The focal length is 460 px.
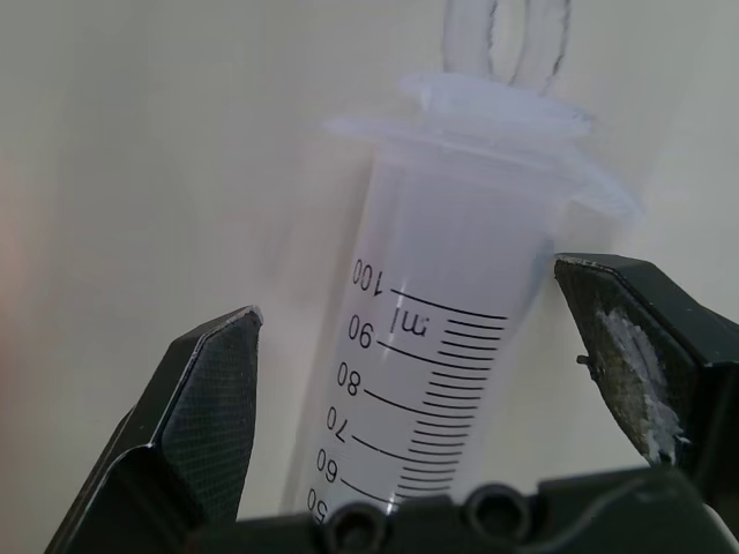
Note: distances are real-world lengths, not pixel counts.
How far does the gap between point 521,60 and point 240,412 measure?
0.09 metres

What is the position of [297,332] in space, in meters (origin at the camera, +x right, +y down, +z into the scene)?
(-0.018, 0.015, 0.119)

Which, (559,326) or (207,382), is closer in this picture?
(207,382)

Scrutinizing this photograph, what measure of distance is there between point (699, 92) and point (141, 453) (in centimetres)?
12.3

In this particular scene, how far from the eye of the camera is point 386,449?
93 mm

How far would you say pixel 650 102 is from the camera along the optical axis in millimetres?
95

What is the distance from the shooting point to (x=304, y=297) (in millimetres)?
117

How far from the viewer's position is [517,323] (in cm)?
9.3

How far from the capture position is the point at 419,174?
0.281ft

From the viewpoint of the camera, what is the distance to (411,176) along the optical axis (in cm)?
8.7

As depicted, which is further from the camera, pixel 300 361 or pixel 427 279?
pixel 300 361

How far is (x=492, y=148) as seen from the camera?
83 millimetres

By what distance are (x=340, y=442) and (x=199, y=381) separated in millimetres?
37

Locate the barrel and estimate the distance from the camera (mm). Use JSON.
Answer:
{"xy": [446, 347], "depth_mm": 89}

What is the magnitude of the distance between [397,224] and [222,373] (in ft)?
0.14

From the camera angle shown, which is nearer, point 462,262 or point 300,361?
point 462,262

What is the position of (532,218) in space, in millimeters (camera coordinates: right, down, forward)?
(33, -11, 88)

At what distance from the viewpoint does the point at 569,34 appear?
9.2cm
